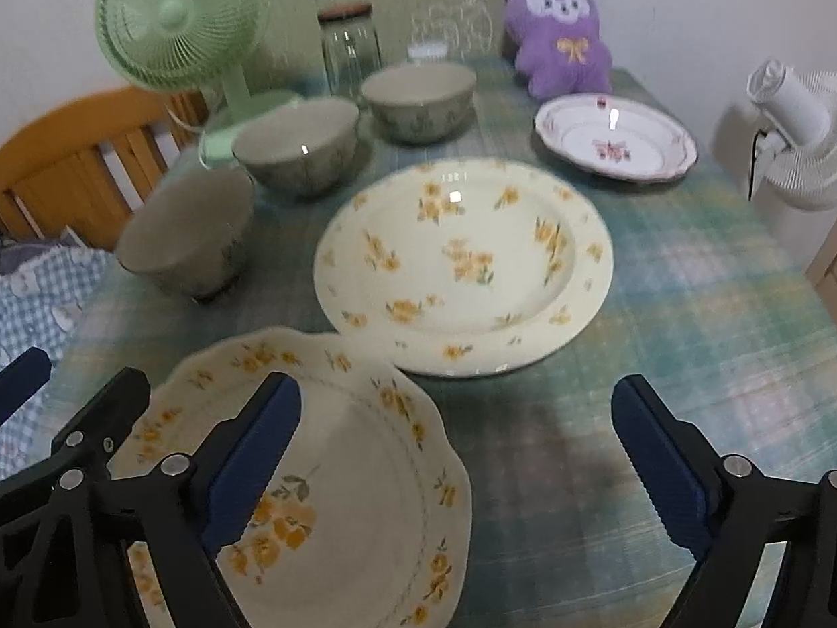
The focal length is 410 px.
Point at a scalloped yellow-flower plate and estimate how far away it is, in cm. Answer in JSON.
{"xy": [467, 266], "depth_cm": 30.3}
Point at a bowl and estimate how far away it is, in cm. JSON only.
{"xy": [444, 102], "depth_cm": 37.4}
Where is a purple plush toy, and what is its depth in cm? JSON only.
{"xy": [552, 23], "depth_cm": 46.2}
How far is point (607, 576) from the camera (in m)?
0.156
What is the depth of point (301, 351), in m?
0.230
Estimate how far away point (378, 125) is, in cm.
48.1
